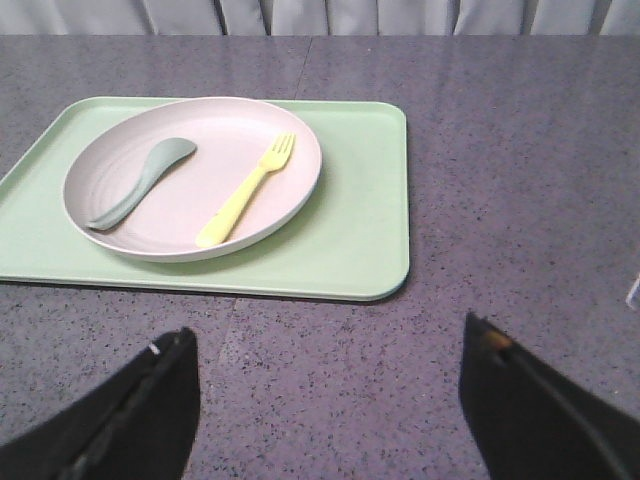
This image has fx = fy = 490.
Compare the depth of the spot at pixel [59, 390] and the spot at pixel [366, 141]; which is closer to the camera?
the spot at pixel [59, 390]
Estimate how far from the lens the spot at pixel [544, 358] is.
~32.4 centimetres
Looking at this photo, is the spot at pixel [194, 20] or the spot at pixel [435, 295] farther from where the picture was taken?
the spot at pixel [194, 20]
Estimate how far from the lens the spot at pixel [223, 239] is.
~40.1 centimetres
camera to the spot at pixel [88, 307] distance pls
~37.3 centimetres
